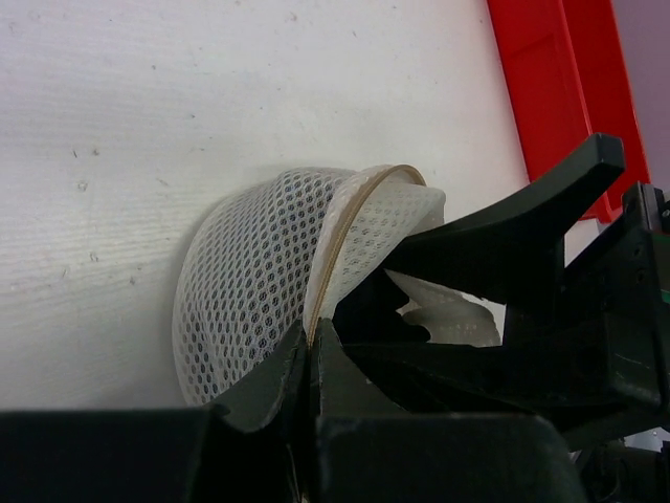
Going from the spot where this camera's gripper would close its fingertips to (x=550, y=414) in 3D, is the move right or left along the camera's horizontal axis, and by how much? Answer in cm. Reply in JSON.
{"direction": "right", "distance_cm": 7.1}

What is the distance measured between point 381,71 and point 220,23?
0.141 metres

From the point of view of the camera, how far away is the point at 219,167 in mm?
215

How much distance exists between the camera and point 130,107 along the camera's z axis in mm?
188

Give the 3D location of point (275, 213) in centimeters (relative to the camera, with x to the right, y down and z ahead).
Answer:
(-2.9, -1.8, 17.9)

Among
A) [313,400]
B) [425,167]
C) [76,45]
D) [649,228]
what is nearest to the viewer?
[313,400]

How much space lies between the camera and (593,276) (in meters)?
0.147

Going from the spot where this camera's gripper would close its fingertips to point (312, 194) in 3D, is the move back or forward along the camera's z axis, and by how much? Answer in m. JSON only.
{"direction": "forward", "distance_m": 0.030}

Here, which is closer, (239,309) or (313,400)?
(313,400)

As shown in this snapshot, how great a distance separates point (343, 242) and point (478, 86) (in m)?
0.373

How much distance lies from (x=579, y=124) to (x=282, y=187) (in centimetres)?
39.5

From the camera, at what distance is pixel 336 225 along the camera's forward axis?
0.469 ft

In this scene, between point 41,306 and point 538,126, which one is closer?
point 41,306

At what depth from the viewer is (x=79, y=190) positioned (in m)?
0.169

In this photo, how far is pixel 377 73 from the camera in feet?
1.054

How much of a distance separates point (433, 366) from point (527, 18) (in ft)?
1.539

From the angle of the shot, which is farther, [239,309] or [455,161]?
[455,161]

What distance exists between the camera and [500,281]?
202mm

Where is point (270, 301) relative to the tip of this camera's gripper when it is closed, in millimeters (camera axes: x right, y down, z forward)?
(-20, -6, 12)

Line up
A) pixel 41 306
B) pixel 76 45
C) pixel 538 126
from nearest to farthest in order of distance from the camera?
pixel 41 306
pixel 76 45
pixel 538 126

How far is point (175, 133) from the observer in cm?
20.1

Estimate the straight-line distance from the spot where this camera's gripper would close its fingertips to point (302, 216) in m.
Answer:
0.049

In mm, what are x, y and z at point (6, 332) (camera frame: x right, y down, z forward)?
(-122, 28, 147)

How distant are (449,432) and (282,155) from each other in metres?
0.229

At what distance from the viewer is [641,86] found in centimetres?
64.1

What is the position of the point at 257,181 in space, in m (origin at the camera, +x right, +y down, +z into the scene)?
(-0.048, -0.041, 0.230)

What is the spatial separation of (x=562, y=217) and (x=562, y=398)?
0.082 meters
